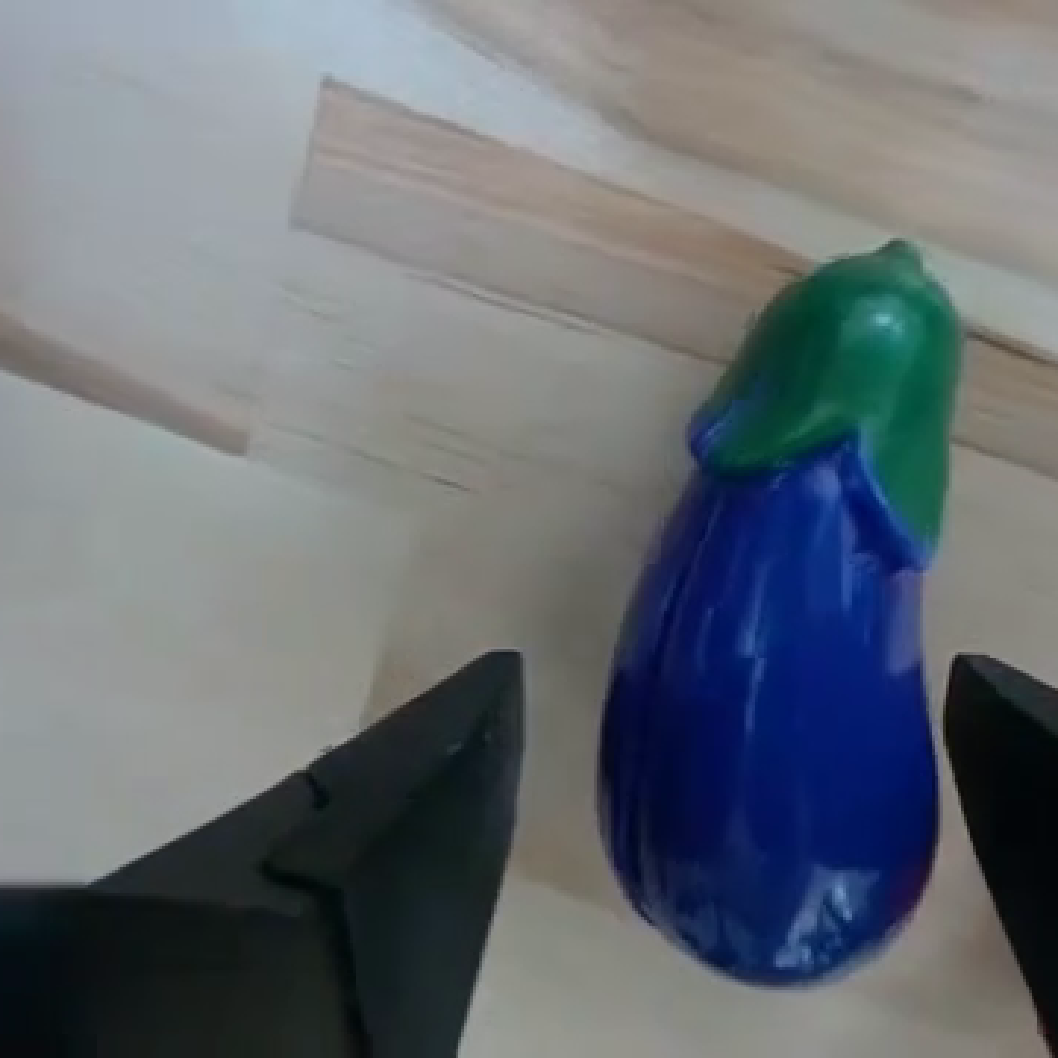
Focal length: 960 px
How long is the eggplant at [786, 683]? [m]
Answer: I'd say 0.067m.
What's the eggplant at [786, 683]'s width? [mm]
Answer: 28mm wide.
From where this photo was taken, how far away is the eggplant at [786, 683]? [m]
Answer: The camera is 0.086m from the eggplant at [786, 683].
